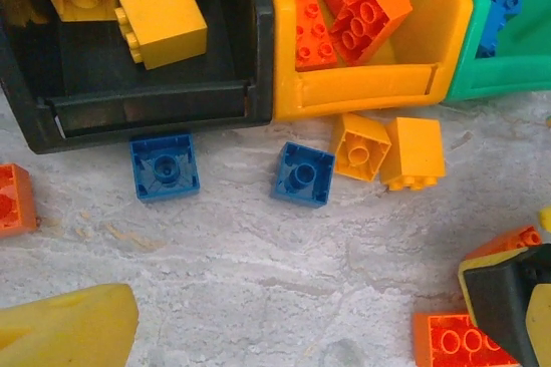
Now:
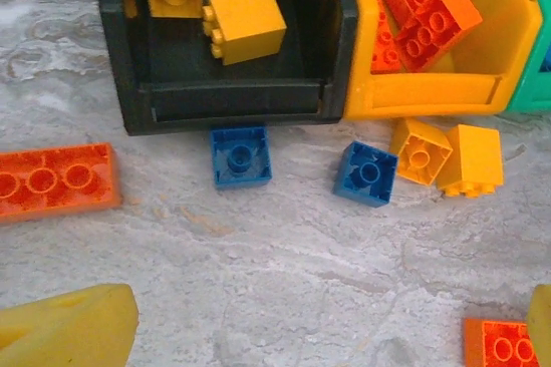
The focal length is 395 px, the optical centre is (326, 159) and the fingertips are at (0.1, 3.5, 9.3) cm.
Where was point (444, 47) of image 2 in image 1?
[376, 38]
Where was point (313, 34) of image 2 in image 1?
[237, 32]
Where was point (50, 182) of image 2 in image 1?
out of view
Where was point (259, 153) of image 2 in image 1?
[190, 161]
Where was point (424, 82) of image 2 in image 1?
[355, 76]
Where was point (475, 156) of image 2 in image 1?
[414, 149]
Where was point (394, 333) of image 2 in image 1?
[342, 335]
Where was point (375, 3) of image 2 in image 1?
out of view
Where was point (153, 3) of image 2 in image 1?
[60, 7]
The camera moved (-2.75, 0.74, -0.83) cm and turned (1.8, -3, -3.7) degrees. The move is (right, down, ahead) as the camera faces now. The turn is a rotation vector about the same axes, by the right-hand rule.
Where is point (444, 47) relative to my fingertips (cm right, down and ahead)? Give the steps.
Same point in image 1: (376, 38)
Lens distortion: small
Corrected for the turn = (376, 38) rotated by (-1.8, 3, 3.7) degrees = (404, 55)
Parallax in x = 404 - 444 = -40 px
Pixels from centre = 404 - 326 = 78 px
Depth = (focal length * move right - pixels from centre * move ahead) / parallax = (395 * (-2.75) - 78 * (-0.83)) / (-40) = (-1086.25 - (-64.74)) / (-40) = -1021.51 / (-40) = 25.5 cm
Right of the camera = (x - centre x) * depth / focal length = (444 - 326) * 25.5 / 395 = 7.6 cm
Down from the camera = (y - centre y) * depth / focal length = (47 - 159) * 25.5 / 395 = -7.2 cm
From the fingertips = (right, down, depth) - fingertips = (7.6, -7.2, 25.5) - (0.1, 3.5, 9.3) = (7.5, -10.7, 16.2) cm
If I closed now, would that point be between the fingertips? no
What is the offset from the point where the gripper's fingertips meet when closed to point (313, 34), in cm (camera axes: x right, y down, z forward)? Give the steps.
Same point in image 1: (237, 32)
Lens distortion: small
Corrected for the turn = (237, 32) rotated by (-1.8, 3, 3.7) degrees = (267, 42)
Parallax in x = 267 - 313 = -46 px
Pixels from centre = 267 - 326 = -59 px
Depth = (focal length * move right - pixels from centre * move ahead) / parallax = (395 * (-2.75) - (-59) * (-0.83)) / (-46) = (-1086.25 - 48.97) / (-46) = -1135.22 / (-46) = 24.7 cm
Right of the camera = (x - centre x) * depth / focal length = (313 - 326) * 24.7 / 395 = -0.8 cm
Down from the camera = (y - centre y) * depth / focal length = (34 - 159) * 24.7 / 395 = -7.8 cm
From the fingertips = (right, down, depth) - fingertips = (-0.8, -7.8, 24.7) - (0.1, 3.5, 9.3) = (-0.9, -11.3, 15.4) cm
If I closed now, would that point be between the fingertips? no
